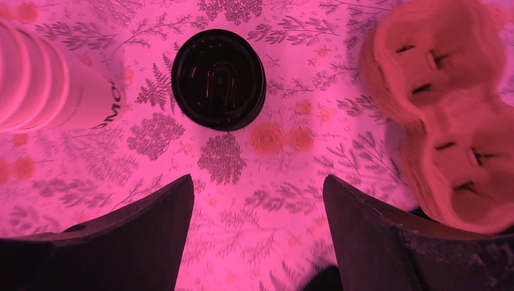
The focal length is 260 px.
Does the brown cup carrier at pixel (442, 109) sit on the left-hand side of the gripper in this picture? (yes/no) no
